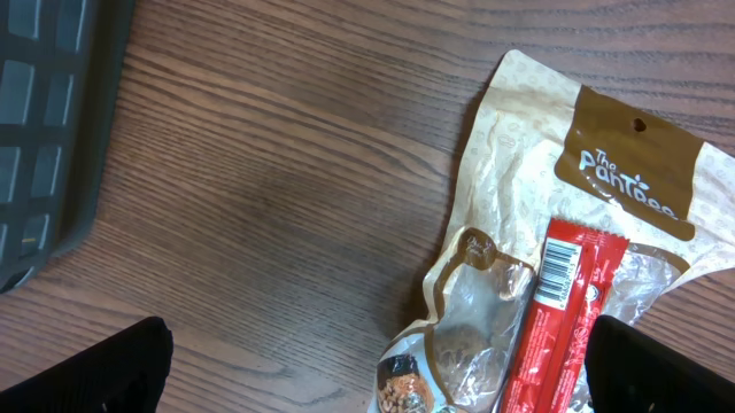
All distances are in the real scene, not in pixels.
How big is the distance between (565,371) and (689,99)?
158 mm

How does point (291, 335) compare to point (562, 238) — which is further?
point (291, 335)

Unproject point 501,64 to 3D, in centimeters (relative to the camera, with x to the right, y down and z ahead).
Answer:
(7.2, -7.8, 20.3)

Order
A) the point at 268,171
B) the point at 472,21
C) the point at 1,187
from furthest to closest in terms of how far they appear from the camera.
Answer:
the point at 268,171
the point at 472,21
the point at 1,187

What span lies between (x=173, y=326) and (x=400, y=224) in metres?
0.166

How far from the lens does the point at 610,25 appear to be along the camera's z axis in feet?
0.642

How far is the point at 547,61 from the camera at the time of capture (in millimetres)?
201

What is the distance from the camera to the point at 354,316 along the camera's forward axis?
23.3 cm

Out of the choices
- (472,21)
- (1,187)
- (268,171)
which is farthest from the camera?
(268,171)

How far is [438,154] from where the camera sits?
21.4cm

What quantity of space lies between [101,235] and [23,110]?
0.106 meters

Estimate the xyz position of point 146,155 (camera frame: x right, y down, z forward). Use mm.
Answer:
(-140, -33, 233)

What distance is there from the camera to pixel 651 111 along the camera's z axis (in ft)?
0.654

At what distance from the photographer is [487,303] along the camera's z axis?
0.654 feet

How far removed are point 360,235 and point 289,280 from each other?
0.176 feet

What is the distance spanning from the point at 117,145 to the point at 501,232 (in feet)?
0.777

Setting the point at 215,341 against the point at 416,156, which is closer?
the point at 416,156

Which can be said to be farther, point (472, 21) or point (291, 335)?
point (291, 335)

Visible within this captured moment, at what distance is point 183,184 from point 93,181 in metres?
0.054

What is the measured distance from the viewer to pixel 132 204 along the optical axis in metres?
0.238

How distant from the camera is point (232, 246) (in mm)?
235

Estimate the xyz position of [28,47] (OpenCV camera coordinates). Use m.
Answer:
(-0.143, -0.067, 0.155)

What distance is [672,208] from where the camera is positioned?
0.183 metres
